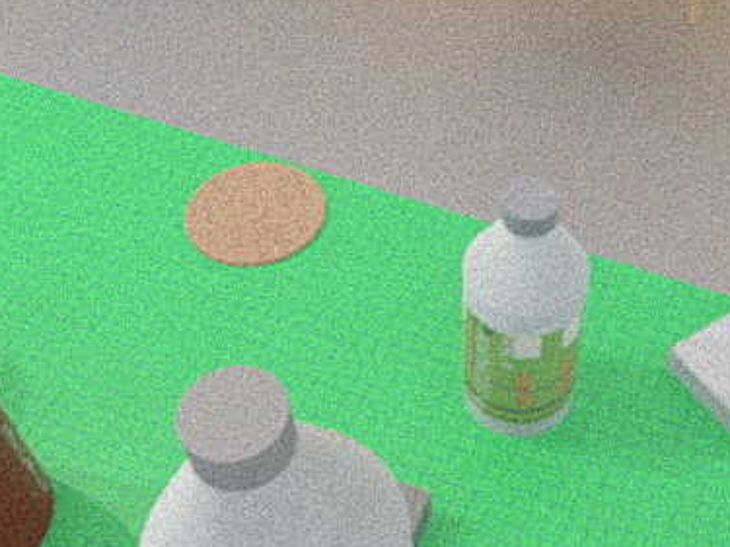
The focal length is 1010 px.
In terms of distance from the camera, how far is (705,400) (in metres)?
0.61

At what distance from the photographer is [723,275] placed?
1.67 m

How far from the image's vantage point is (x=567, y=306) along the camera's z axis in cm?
52.3

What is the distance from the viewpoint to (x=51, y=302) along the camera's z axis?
713mm

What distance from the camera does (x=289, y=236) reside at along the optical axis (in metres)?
0.73

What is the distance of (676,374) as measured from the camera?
0.63 meters

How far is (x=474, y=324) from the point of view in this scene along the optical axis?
1.815 ft

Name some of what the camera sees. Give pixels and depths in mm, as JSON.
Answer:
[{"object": "coaster", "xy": [255, 215], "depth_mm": 746}, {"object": "bottle", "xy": [522, 314], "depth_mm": 521}]

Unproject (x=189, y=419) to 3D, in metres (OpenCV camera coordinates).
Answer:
(-0.046, 0.039, 0.274)

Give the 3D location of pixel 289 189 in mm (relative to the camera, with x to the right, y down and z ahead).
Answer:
(-55, -62, 760)

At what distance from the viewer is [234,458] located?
10.43 inches
